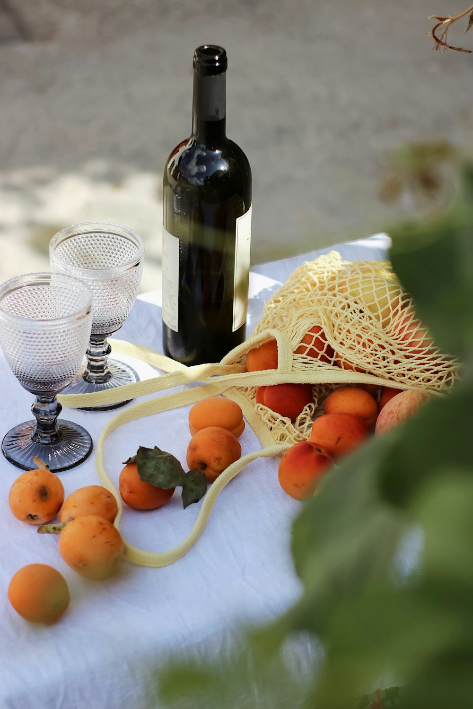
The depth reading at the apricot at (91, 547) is 0.829 meters.
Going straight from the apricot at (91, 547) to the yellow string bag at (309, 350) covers 0.308 meters.
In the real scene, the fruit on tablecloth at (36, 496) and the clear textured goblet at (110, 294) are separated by 0.215 meters, point to point.
